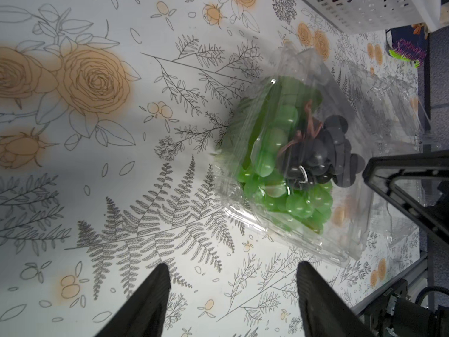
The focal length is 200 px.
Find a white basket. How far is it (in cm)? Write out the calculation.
Position in the image: (363, 5)
Endpoints: (312, 6), (440, 6)
Span in pixels = 440 − 312 = 128 px
Real span ≈ 16.5 cm
Distance from the camera = focal length × real span ÷ span in pixels = 200 × 16.5 ÷ 128 = 25.8 cm
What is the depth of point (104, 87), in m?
0.14
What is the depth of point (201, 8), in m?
0.18
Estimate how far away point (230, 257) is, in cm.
19.2
